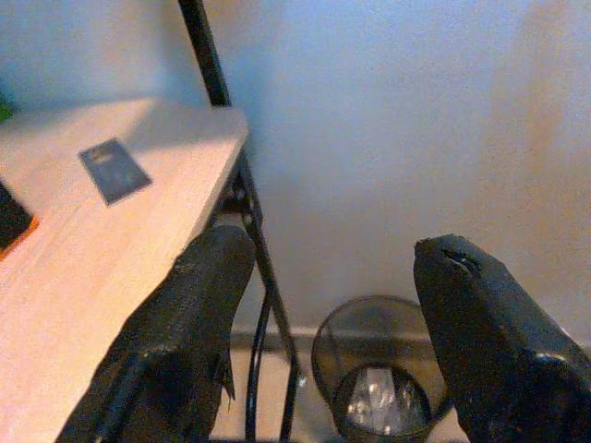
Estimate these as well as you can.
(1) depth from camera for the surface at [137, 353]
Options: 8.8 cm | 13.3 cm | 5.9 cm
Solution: 5.9 cm
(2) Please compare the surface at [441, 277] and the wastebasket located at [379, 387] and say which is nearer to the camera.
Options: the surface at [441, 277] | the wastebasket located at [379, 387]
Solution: the surface at [441, 277]
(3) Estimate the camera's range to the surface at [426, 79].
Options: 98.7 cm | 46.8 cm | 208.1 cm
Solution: 46.8 cm
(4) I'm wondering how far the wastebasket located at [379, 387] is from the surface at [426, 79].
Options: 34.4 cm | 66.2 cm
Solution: 66.2 cm
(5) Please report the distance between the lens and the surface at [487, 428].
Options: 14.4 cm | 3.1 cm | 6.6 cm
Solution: 6.6 cm
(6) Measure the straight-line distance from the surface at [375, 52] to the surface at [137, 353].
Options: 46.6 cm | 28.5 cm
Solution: 46.6 cm
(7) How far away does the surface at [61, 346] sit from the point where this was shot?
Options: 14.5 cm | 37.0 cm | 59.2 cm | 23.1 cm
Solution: 23.1 cm
